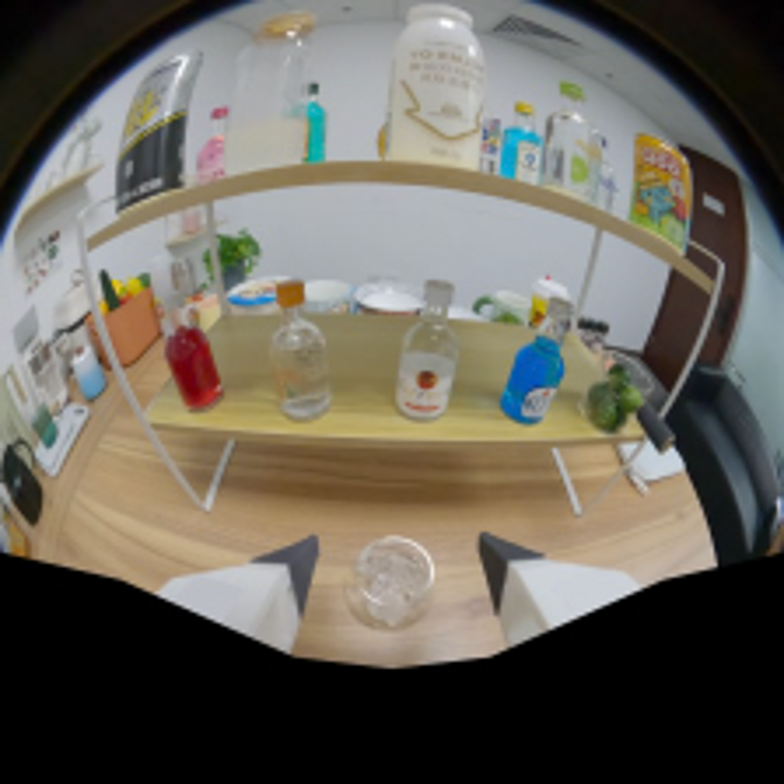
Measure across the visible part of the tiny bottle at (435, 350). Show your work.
True span ≈ 3.6 cm
Edges: (403, 344), (458, 355)
Span in pixels = √((458 - 403)² + (355 - 344)²) = 56 px
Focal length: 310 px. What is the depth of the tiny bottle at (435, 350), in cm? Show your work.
Depth = focal length · true span / span in pixels = 310 · 3.6 / 56 = 19.9 cm
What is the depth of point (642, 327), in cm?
211.2
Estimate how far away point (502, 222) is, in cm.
168.0
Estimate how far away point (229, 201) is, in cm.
141.7
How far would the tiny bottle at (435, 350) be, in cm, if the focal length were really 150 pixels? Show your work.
Depth = focal length · true span / span in pixels = 150 · 3.6 / 56 = 9.6 cm
